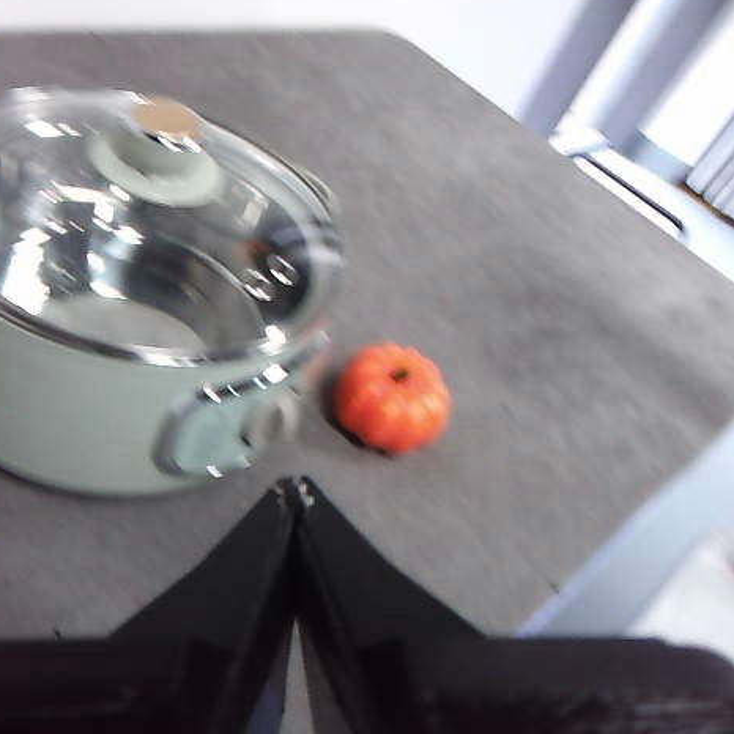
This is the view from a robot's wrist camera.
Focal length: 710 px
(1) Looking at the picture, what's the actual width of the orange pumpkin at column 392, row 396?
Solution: 8.0cm.
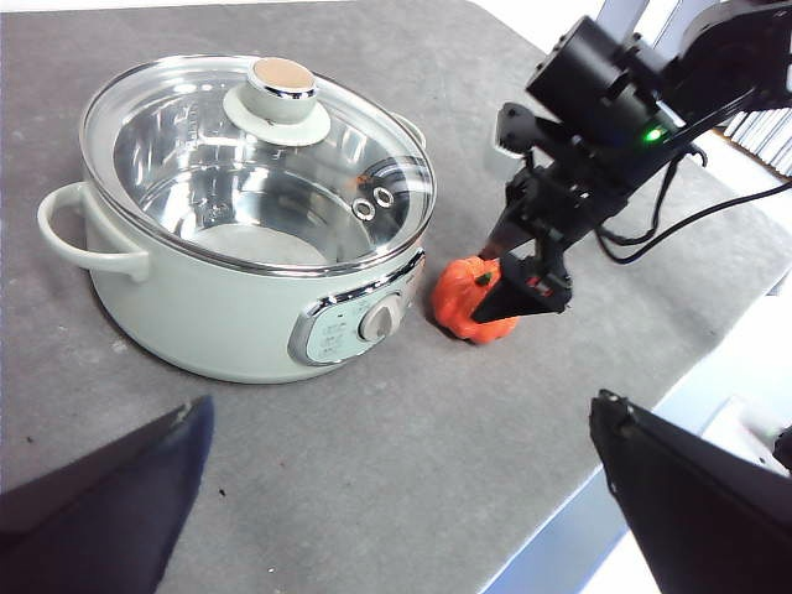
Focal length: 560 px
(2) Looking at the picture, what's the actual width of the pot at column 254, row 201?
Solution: 23.4cm.
